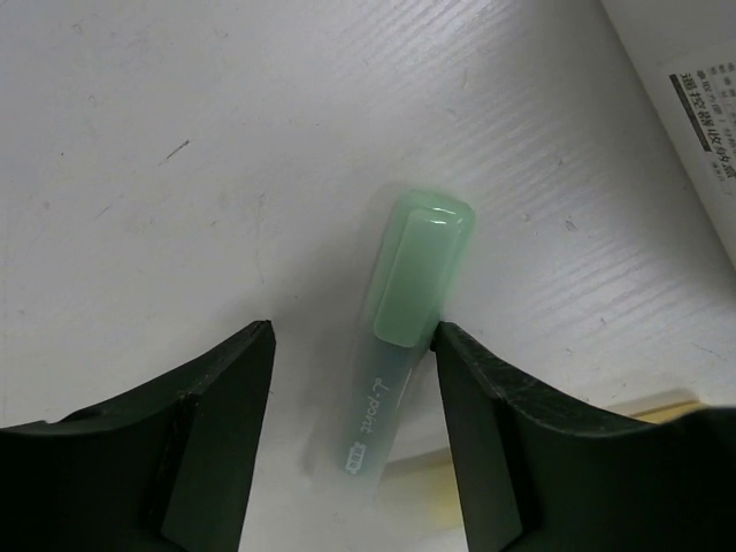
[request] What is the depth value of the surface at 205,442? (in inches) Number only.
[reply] 3.5
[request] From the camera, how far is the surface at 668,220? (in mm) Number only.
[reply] 132
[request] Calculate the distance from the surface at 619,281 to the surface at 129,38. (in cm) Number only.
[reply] 16.6
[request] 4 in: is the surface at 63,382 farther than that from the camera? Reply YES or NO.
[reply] YES.
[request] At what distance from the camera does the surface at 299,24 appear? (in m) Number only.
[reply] 0.127
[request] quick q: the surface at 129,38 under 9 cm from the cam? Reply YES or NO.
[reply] NO.
